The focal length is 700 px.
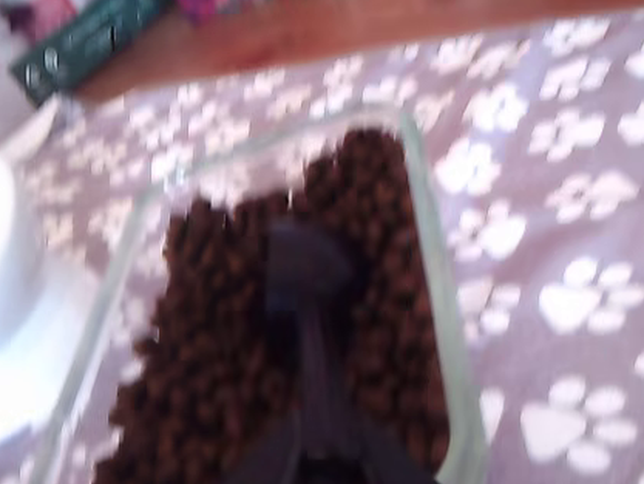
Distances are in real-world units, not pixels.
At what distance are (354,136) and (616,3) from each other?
20.4 cm

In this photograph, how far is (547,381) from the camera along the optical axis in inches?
8.51

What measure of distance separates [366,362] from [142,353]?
84 mm

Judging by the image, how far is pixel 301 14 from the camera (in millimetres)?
581

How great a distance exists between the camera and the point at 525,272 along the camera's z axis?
0.256m

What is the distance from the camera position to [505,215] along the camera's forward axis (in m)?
0.285

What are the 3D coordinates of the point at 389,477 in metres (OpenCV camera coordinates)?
(0.010, 0.034, 0.101)

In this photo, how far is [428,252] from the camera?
187 millimetres

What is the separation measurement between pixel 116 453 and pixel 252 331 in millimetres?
57

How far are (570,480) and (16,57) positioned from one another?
1.995ft

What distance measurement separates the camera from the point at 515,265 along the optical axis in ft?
0.856

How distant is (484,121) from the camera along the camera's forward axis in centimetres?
34.1

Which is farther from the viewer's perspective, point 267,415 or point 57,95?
point 57,95

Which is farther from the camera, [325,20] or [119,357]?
[325,20]

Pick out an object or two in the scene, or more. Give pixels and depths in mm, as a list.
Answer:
- dish [278,364]: 209 mm

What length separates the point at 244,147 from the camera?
283 mm

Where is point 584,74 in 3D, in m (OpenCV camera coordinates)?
(0.125, -0.079, 0.340)

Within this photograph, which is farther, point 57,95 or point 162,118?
point 57,95
